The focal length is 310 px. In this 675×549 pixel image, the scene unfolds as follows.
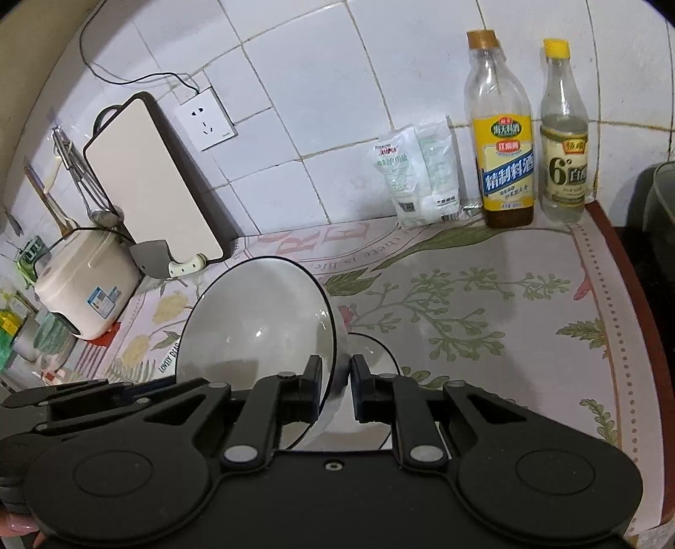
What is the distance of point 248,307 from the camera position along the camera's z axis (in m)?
0.189

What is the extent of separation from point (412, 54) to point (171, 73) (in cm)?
33.4

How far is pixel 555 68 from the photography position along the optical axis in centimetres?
21.5

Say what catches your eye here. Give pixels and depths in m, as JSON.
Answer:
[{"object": "rice cooker", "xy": [85, 287], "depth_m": 0.536}, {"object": "floral cloth", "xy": [485, 304], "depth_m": 0.317}, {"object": "cutting board", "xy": [156, 178], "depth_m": 0.483}]

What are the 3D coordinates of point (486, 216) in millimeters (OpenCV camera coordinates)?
(208, -104, 382)

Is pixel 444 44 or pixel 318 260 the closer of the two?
pixel 444 44

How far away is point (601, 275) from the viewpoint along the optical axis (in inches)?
10.65

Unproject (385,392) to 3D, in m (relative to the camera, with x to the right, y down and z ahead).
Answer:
(0.017, 0.033, 0.098)

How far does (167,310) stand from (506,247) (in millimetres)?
588

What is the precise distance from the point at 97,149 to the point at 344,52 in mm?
527

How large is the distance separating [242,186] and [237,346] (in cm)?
40.1

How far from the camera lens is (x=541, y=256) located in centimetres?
32.4

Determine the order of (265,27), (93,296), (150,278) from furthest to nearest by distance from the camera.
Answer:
(150,278) → (93,296) → (265,27)

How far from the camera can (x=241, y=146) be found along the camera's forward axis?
0.449 meters

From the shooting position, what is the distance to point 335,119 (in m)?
0.385

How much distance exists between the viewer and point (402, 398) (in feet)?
0.276

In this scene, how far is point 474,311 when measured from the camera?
0.317 meters

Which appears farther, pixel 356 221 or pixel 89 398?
pixel 356 221
